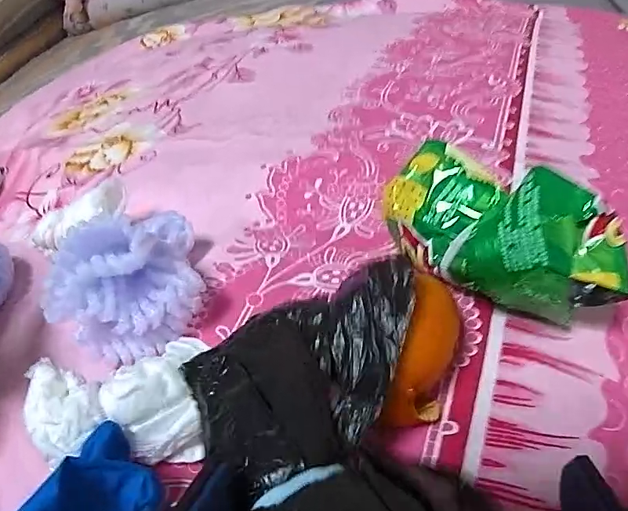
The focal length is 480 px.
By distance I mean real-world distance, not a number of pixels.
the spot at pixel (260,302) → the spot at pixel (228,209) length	0.078 m
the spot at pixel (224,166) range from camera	0.299 m
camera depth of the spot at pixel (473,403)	0.150 m
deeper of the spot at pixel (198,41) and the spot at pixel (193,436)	the spot at pixel (198,41)
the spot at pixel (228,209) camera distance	0.265 m
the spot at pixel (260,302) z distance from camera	0.208 m
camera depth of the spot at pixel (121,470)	0.136 m
